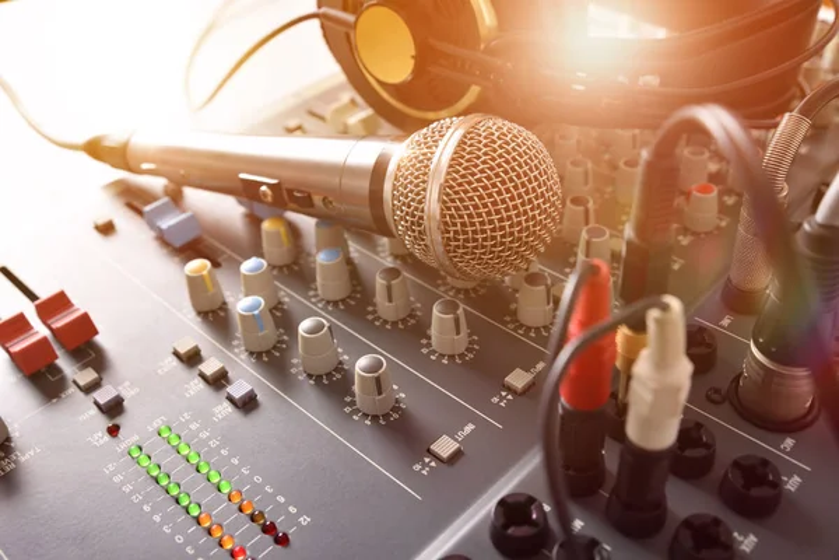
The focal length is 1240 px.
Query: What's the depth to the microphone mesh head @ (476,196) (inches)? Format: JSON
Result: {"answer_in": 13.9}
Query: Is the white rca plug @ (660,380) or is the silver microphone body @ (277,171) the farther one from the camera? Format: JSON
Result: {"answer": "silver microphone body"}
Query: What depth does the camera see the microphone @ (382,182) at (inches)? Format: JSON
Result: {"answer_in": 14.9}
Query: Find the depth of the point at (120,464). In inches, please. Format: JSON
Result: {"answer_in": 14.2}
